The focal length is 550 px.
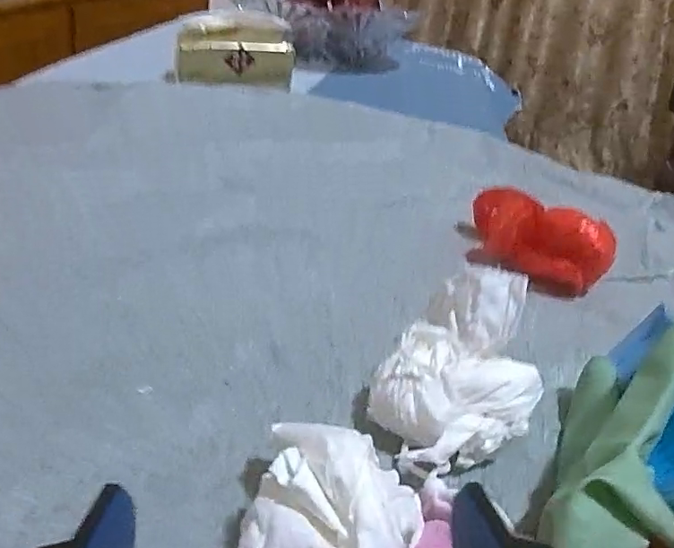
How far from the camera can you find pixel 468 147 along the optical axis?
1.512 feet

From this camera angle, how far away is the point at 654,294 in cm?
31.0

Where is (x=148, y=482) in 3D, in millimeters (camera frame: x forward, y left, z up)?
(161, 61, -66)

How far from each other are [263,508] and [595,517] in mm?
90

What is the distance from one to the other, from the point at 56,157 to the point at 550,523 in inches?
15.28

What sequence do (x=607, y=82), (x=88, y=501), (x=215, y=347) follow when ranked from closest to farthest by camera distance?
(x=88, y=501), (x=215, y=347), (x=607, y=82)

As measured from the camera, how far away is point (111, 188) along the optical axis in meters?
0.329

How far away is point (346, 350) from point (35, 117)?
1.283 ft

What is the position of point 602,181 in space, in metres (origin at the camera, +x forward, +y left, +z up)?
(0.458, -0.241, 0.090)

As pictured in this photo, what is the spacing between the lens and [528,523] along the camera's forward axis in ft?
0.544

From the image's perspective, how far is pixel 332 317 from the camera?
24.6 cm

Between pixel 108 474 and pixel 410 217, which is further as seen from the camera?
pixel 410 217

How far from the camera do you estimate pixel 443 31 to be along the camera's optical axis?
2.253 m

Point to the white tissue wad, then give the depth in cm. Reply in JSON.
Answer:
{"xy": [331, 544], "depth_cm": 12.0}

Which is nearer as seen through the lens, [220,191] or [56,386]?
[56,386]

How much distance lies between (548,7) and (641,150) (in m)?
0.663

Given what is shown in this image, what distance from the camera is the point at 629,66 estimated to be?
71.33 inches

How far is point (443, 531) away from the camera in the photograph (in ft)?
0.443
